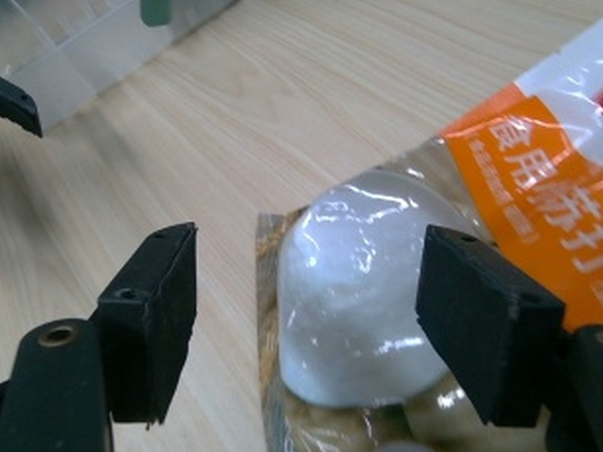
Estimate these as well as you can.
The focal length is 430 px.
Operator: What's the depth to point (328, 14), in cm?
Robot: 32 cm
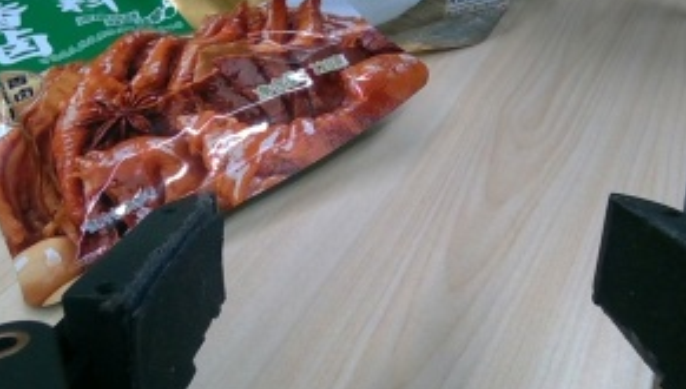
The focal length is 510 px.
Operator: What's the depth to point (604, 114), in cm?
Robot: 24 cm
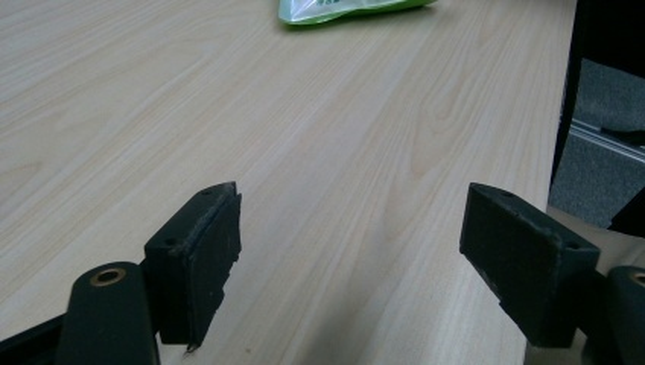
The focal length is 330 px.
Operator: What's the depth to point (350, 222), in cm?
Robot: 16 cm
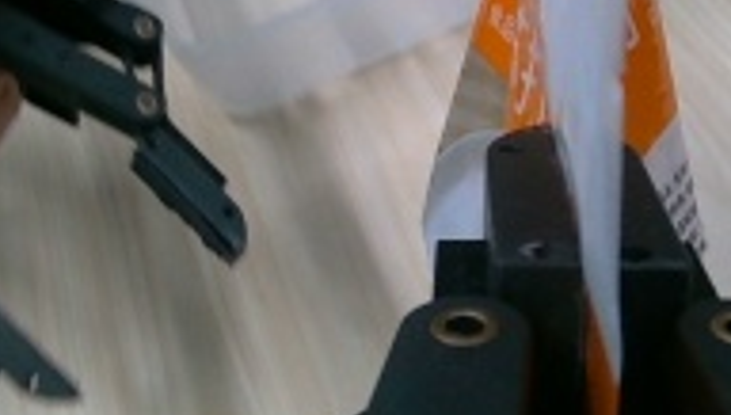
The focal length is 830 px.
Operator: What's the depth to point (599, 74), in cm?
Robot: 8 cm
